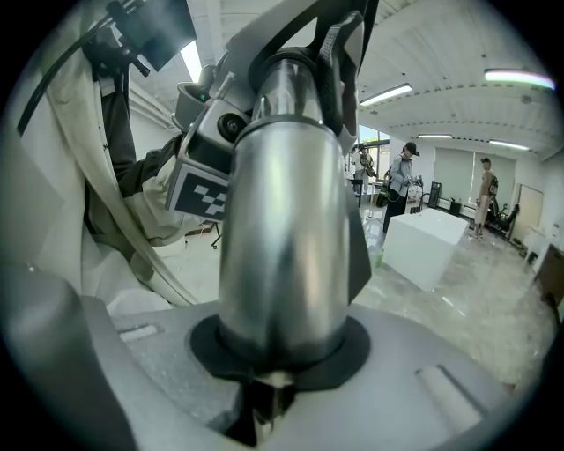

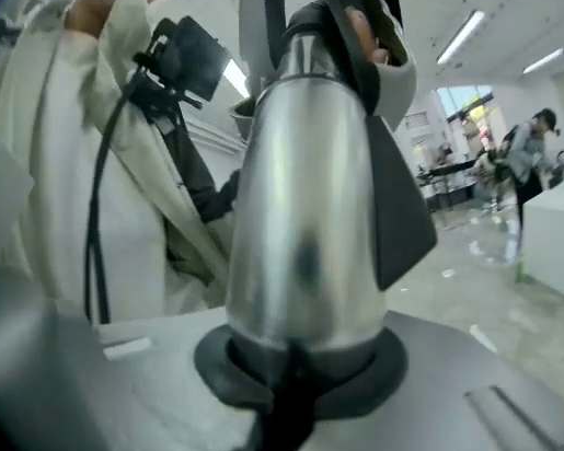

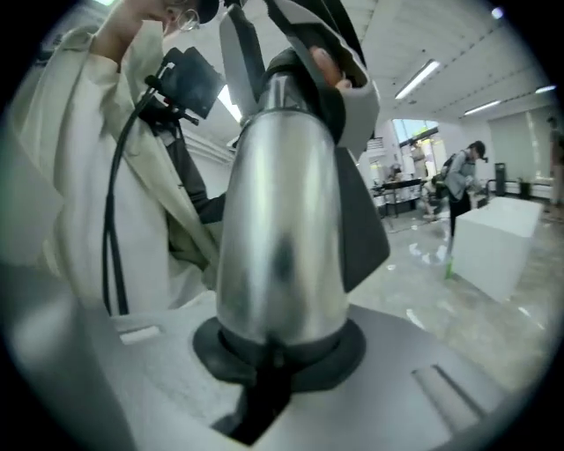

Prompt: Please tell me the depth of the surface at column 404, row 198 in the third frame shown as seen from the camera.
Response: 2.65 m

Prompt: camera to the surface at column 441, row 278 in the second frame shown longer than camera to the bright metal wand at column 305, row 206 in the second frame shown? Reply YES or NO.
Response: YES

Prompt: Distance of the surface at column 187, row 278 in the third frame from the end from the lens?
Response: 1.27 m

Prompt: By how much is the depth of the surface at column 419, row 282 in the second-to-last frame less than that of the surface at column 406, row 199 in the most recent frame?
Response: 1.53 m

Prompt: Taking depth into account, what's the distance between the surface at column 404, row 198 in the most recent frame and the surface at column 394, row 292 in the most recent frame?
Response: 3.03 m

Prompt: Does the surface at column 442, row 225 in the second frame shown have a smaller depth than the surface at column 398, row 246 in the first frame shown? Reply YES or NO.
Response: NO

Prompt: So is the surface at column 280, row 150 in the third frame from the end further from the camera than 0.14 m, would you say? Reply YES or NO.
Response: NO

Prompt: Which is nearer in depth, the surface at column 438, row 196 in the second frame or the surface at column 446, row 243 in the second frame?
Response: the surface at column 446, row 243 in the second frame

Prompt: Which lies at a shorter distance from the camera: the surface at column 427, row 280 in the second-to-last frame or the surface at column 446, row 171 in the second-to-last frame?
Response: the surface at column 427, row 280 in the second-to-last frame

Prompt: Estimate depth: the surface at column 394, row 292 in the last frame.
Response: 0.91 m

